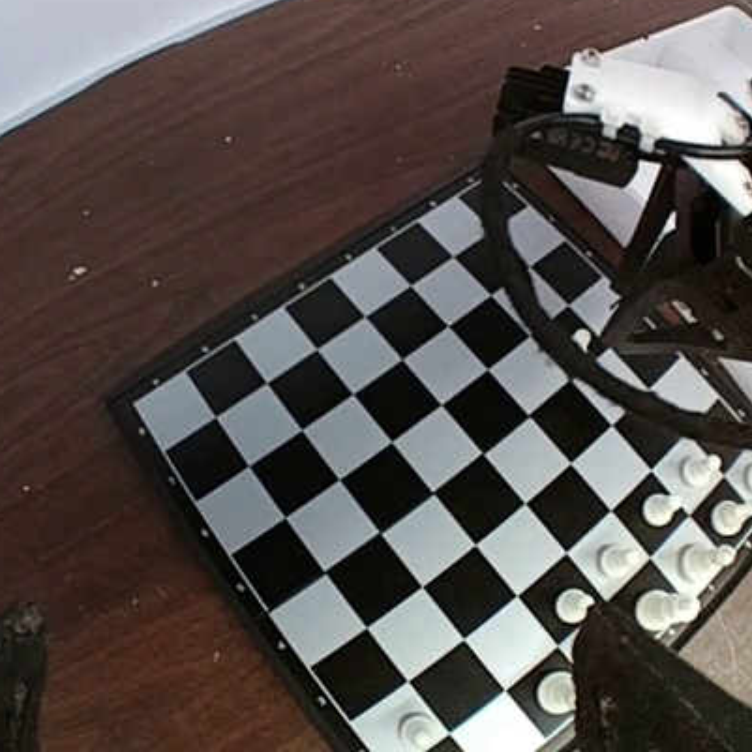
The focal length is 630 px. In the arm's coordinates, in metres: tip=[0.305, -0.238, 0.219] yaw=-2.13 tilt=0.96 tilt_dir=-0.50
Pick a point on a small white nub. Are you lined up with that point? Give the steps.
Small white nub: at (698, 469)
Going straight down, the gripper lands at: (346, 653)
Offset right in the picture ~ 0.177 m
Offset up in the picture ~ 0.071 m
Picture right, in the arm's axes = (cos(yaw), sin(yaw)) = (cos(-2.13), sin(-2.13)) = (-0.531, -0.848)
Picture up, in the arm's axes = (-sin(yaw), cos(yaw)) = (0.848, -0.531)
Move = offset right * picture right + offset up * picture up = 0.177 * (-0.531, -0.848) + 0.071 * (0.848, -0.531) = (-0.034, -0.188) m
Goal = tip + move = (0.305, -0.238) + (-0.034, -0.188) = (0.271, -0.426) m
Distance to move = sqrt((-0.034)**2 + (-0.188)**2) = 0.191 m
Lined up (within 0.02 m)? 0.191 >= 0.02, so no
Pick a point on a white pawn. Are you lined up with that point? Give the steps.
White pawn: at (661, 610)
Going straight down, the gripper lands at: (346, 653)
Offset right in the picture ~ 0.149 m
Offset up in the picture ~ 0.006 m
Picture right, in the arm's axes = (cos(yaw), sin(yaw)) = (cos(-2.13), sin(-2.13)) = (-0.531, -0.848)
Picture up, in the arm's axes = (-sin(yaw), cos(yaw)) = (0.848, -0.531)
Move = offset right * picture right + offset up * picture up = 0.149 * (-0.531, -0.848) + 0.006 * (0.848, -0.531) = (-0.074, -0.130) m
Goal = tip + move = (0.305, -0.238) + (-0.074, -0.130) = (0.231, -0.368) m
Distance to move = sqrt((-0.074)**2 + (-0.130)**2) = 0.150 m
Lined up (within 0.02 m)? 0.150 >= 0.02, so no
